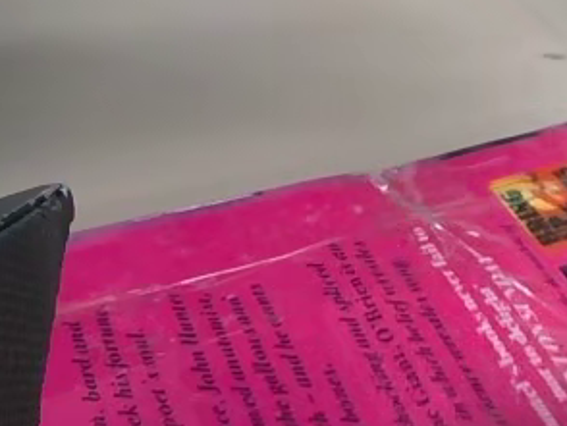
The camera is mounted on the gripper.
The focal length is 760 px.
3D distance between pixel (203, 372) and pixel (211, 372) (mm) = 2
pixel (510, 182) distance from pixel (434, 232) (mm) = 36
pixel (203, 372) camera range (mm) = 187
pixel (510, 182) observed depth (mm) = 245
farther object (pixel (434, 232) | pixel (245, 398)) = pixel (434, 232)
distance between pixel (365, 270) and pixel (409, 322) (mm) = 19
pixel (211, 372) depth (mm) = 187
